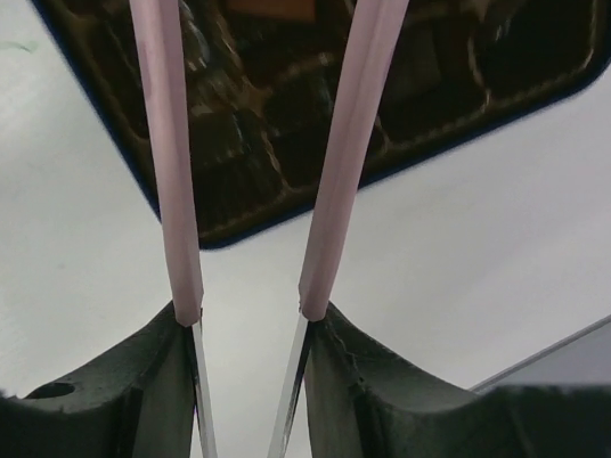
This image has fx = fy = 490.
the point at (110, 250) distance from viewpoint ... 9.4 in.
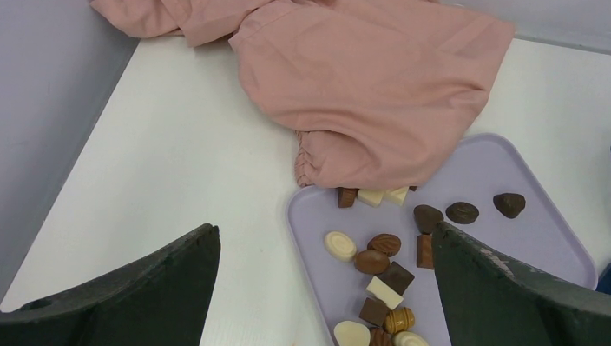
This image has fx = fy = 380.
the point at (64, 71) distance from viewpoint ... 18.1 in.
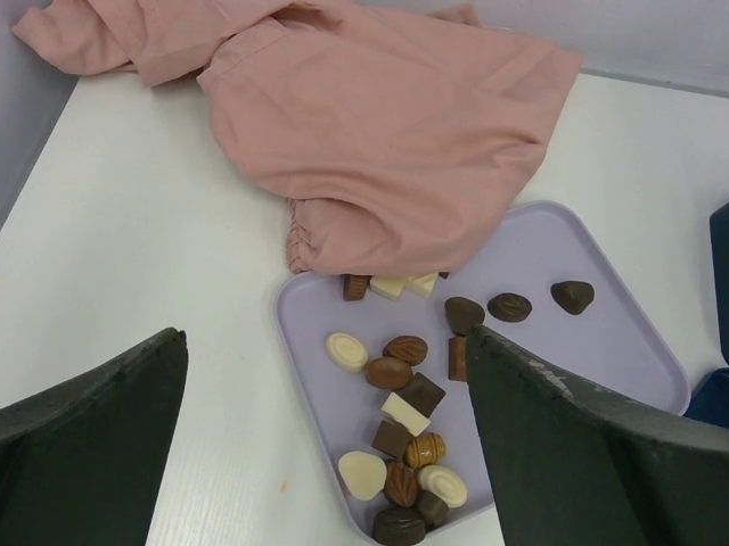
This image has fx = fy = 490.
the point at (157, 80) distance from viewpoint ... 18.6 in.
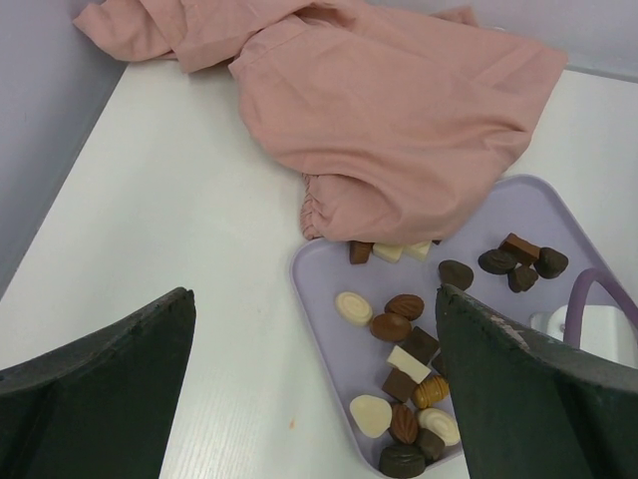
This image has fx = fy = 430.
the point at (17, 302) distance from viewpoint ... 15.3 in.
